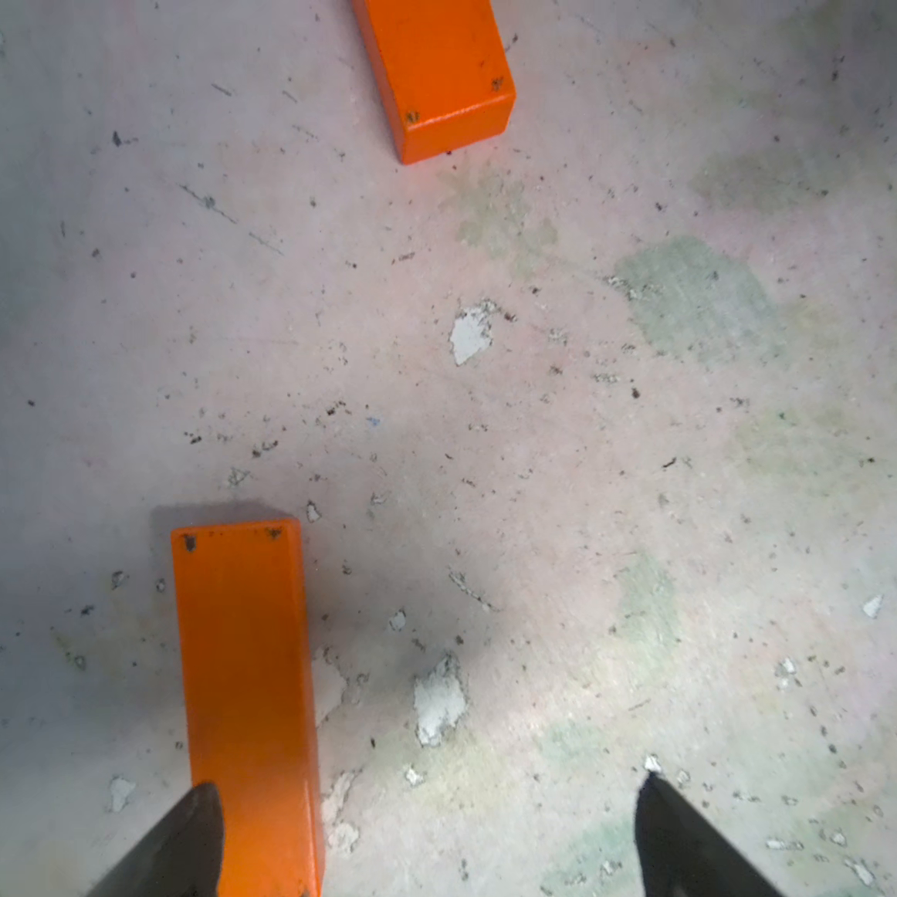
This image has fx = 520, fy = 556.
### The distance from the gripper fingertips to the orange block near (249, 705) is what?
approx 1.8 inches

